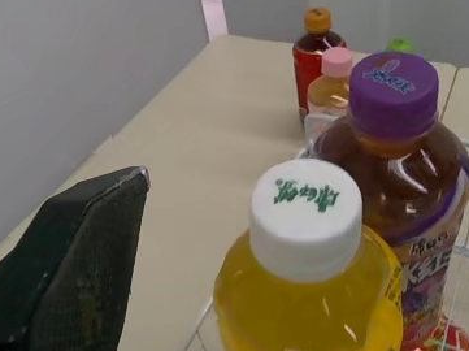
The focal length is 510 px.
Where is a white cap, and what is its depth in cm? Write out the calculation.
Position in the image: (305, 207)
Edges: (302, 283), (308, 159)
Apparent size = sqrt((308 - 302)^2 + (283 - 159)^2) = 124 px
Actual size ≈ 3.2 cm
Depth = focal length * actual size / apparent size = 510 * 3.2 / 124 = 13.2 cm
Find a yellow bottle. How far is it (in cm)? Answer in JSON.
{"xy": [308, 282], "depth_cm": 13.8}
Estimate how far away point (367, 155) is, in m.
0.187
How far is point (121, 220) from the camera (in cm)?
8.5
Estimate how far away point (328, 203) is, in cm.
13.1
